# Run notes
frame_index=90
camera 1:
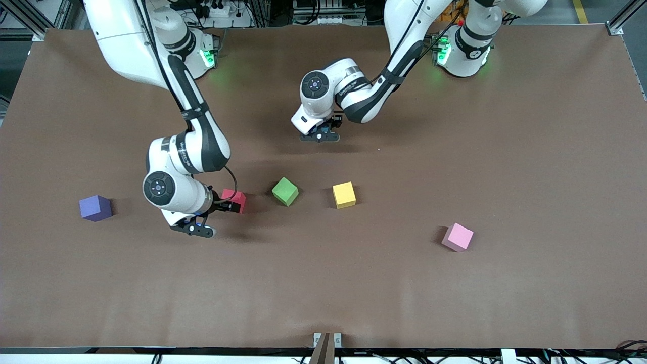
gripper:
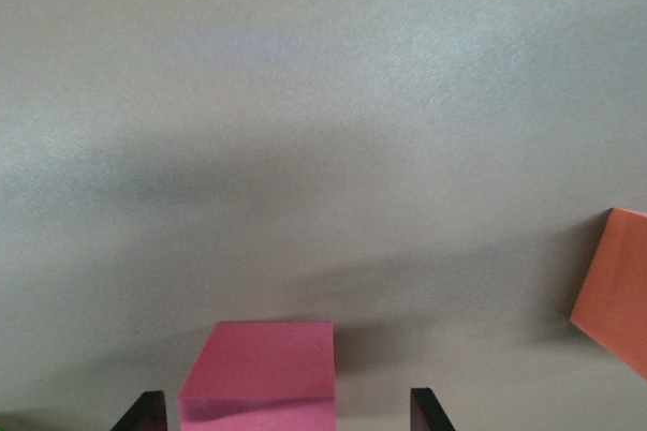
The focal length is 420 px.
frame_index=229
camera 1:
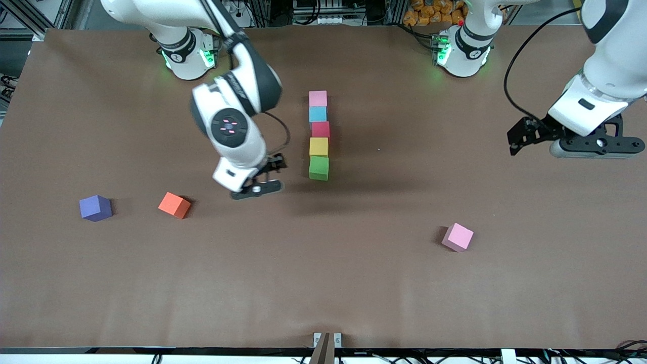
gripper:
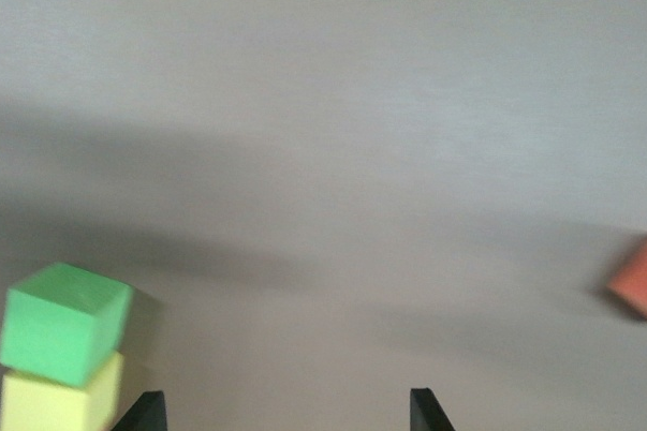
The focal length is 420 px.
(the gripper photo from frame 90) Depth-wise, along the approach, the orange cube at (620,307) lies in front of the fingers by 0.5 inches.
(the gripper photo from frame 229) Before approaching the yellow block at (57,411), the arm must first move 6.8 inches left and 2.9 inches down.
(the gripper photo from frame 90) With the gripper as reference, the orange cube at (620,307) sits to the right.
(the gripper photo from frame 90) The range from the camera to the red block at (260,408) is 5.7 inches.
